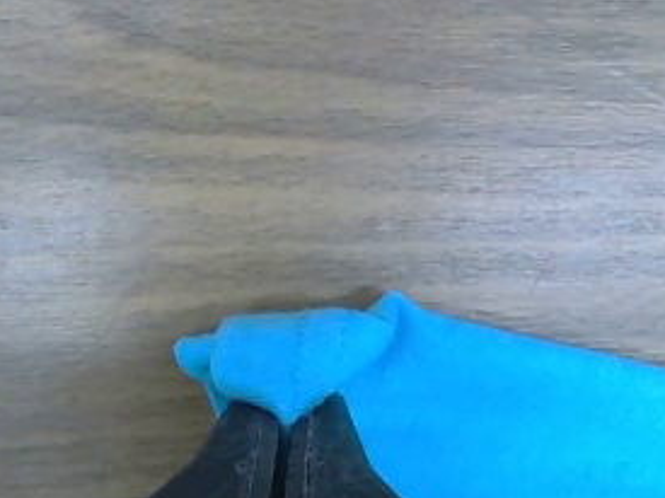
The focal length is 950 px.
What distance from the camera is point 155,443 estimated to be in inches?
5.95

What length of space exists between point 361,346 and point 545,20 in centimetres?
6.1

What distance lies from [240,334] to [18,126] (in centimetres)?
4.6

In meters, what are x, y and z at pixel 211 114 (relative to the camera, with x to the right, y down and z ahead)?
(-0.019, -0.021, 0.149)

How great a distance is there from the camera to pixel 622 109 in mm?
158

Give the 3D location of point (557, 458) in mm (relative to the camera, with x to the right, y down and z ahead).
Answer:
(38, 36, 159)

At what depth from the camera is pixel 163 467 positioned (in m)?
0.152

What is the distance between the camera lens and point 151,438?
0.151 metres

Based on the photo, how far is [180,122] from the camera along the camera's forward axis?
14.9 centimetres

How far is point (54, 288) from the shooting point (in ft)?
0.484

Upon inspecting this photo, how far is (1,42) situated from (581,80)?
0.301ft

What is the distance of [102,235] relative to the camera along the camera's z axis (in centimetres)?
14.8

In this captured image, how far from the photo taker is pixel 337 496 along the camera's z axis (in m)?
0.095

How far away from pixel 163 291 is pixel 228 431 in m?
0.038

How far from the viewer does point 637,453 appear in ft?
0.527

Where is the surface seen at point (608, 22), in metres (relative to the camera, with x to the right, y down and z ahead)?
(0.045, -0.037, 0.157)
